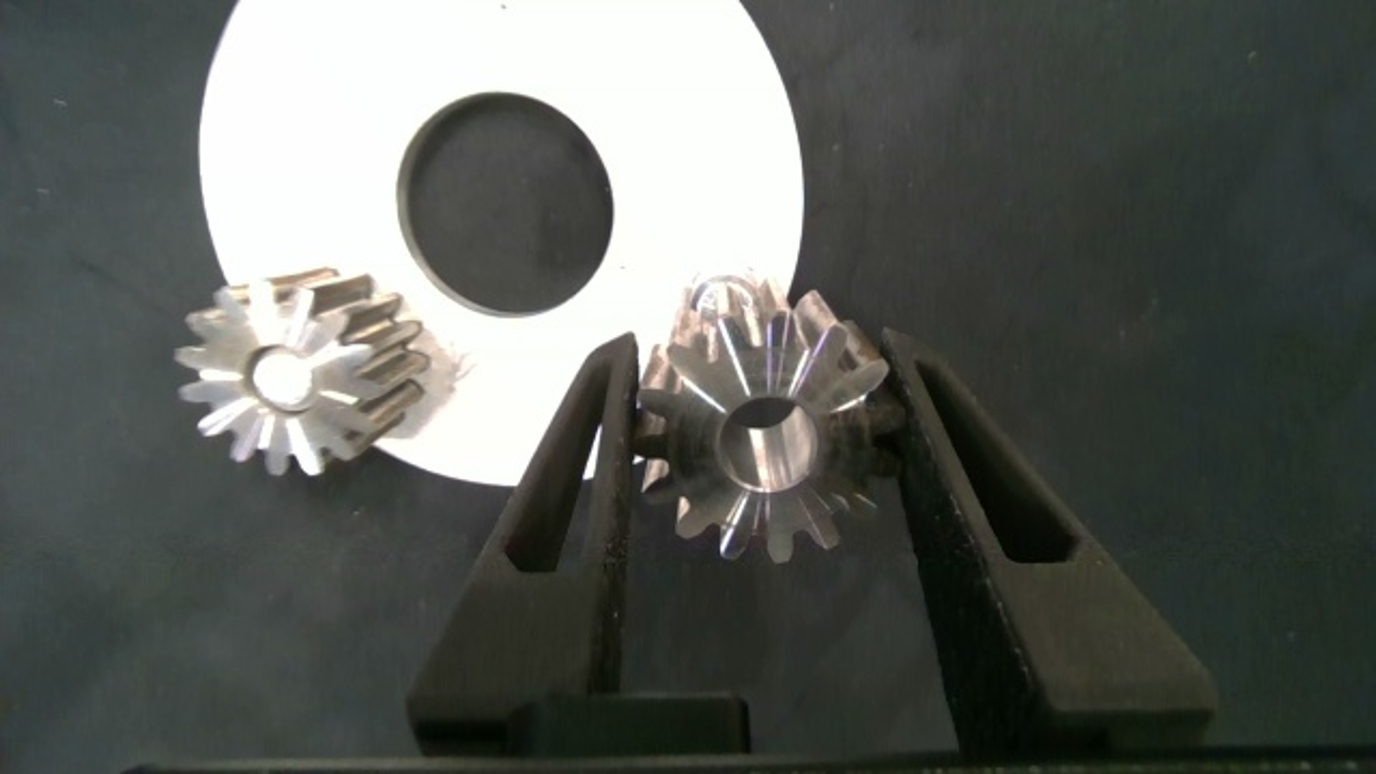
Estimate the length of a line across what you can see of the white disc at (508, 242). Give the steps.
Physical span: about 13.6 cm
Opposite edges: (213, 242), (798, 242)
Span in the image = 798 - 213 = 585 px
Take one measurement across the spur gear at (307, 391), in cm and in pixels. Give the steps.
Physical span: about 4.1 cm
Opposite edges: (285, 276), (322, 468)
Span in the image = sqrt((322 - 285)^2 + (468 - 276)^2) = 196 px
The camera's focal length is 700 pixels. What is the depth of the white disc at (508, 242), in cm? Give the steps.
Depth = focal length * physical span / span in the image = 700 * 13.6 / 585 = 16.3 cm
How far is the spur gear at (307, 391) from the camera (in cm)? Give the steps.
Depth = focal length * physical span / span in the image = 700 * 4.1 / 196 = 14.6 cm
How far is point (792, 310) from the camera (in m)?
0.106
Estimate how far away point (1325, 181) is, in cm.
16.4
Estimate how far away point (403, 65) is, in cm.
15.2
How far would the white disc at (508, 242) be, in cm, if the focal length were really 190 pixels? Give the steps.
Depth = focal length * physical span / span in the image = 190 * 13.6 / 585 = 4.4 cm
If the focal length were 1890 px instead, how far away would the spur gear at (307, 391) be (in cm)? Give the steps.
Depth = focal length * physical span / span in the image = 1890 * 4.1 / 196 = 39.5 cm
